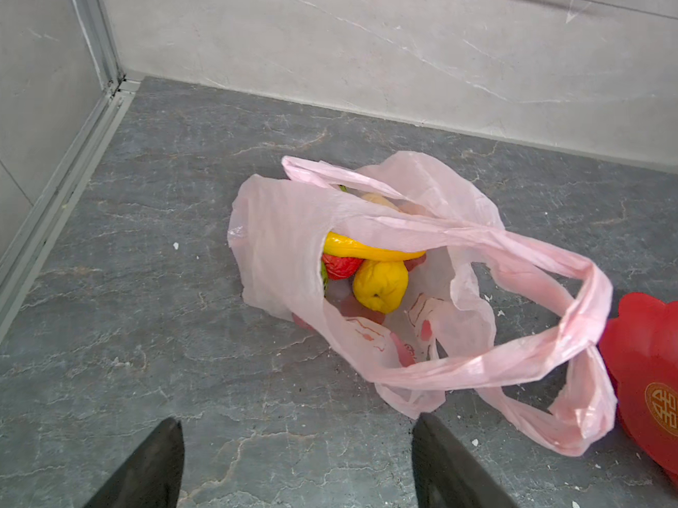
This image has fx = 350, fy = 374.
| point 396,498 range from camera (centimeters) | 36.9 |
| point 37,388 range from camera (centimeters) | 33.1 |
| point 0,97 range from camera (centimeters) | 38.5 |
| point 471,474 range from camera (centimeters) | 7.4 |
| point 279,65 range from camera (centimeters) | 61.5 |
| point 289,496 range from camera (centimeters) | 34.5 |
